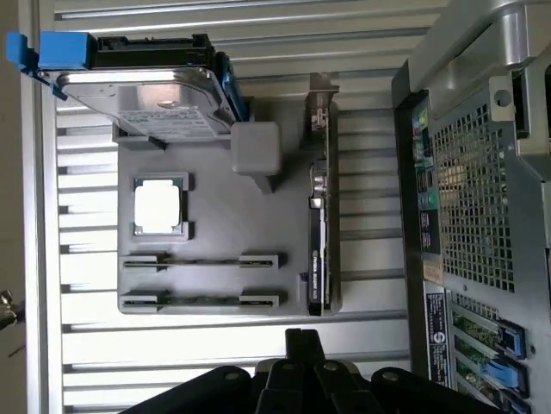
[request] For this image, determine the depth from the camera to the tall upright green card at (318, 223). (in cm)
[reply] 25.3
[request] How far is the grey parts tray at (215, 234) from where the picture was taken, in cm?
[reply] 32.8
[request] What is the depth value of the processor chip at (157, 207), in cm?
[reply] 31.7
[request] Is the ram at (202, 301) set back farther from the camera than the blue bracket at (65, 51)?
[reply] Yes
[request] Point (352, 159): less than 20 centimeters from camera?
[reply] No
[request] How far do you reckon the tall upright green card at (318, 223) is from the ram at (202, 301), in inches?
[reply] 5.5
